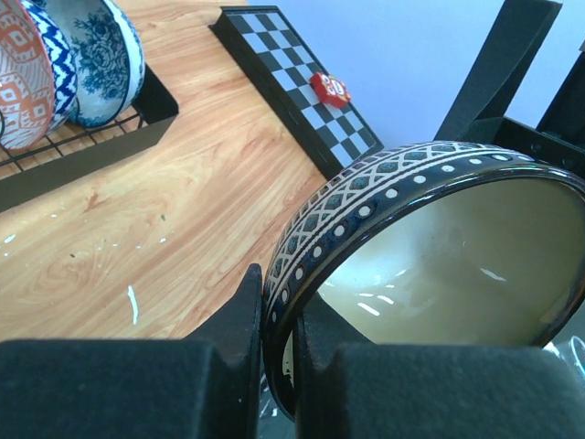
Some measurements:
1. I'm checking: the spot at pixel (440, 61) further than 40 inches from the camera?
No
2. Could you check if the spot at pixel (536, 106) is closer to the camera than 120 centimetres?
Yes
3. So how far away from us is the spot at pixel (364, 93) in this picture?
The depth is 75.1 centimetres.
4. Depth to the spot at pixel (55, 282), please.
Estimated at 30.2 centimetres.
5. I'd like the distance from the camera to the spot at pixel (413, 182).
The depth is 9.3 centimetres.
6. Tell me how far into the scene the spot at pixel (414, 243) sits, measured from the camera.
Depth: 15.0 centimetres.
